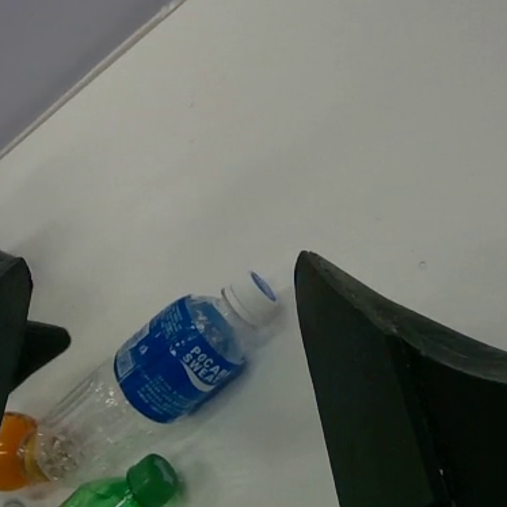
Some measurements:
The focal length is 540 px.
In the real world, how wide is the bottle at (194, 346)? 6.1 cm.
